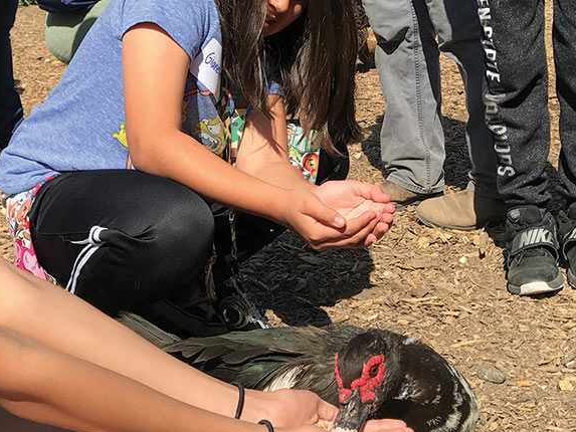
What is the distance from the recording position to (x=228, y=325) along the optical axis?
3163 millimetres

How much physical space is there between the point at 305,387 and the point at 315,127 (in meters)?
1.03

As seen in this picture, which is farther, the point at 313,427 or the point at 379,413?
the point at 379,413

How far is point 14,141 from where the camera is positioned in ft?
9.61

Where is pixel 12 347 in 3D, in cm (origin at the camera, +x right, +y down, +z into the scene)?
(-43, 21, 146)

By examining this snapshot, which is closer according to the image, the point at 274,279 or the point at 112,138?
the point at 112,138

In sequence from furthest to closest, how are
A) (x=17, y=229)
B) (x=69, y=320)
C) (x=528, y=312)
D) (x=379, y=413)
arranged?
(x=528, y=312), (x=17, y=229), (x=379, y=413), (x=69, y=320)

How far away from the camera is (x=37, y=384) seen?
4.88 ft

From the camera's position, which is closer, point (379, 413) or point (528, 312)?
point (379, 413)

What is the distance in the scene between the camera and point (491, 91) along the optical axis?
3.60 metres

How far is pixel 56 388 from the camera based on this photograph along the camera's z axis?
1.50 m

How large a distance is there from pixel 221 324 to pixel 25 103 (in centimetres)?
417

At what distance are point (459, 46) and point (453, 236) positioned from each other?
0.80m

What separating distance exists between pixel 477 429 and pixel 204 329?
34.0 inches

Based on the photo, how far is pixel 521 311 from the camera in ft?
11.4

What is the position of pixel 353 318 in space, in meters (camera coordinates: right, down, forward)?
(0.23, 0.37, 3.51)

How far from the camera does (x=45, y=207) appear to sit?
2.66 meters

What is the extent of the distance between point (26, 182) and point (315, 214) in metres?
0.90

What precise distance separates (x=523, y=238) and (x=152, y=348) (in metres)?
1.99

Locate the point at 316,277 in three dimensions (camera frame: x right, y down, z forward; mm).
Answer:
(109, 247, 3841)

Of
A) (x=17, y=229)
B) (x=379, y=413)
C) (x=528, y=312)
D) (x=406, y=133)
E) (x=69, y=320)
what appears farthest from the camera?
(x=406, y=133)

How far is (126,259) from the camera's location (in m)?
2.54

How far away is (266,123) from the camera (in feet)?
10.2
